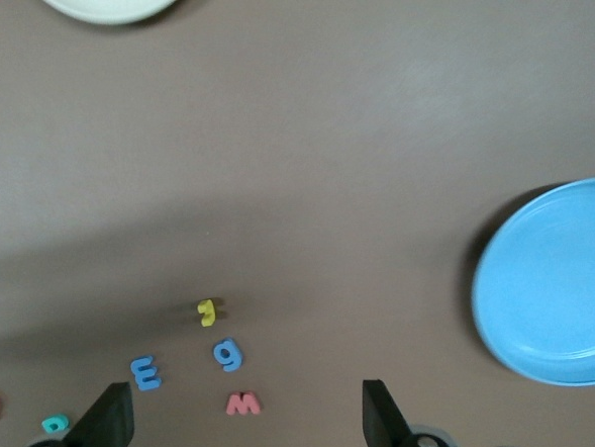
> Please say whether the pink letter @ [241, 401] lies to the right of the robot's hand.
Nope.
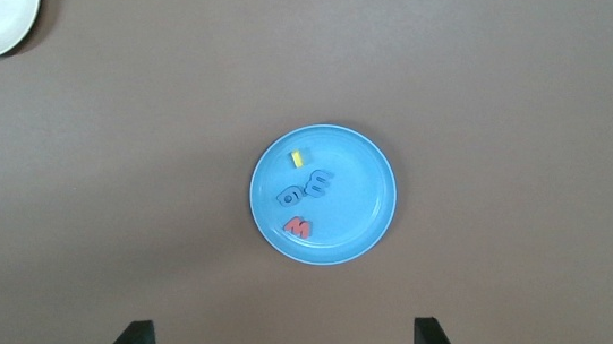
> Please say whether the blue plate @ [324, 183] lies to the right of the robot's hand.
Yep.
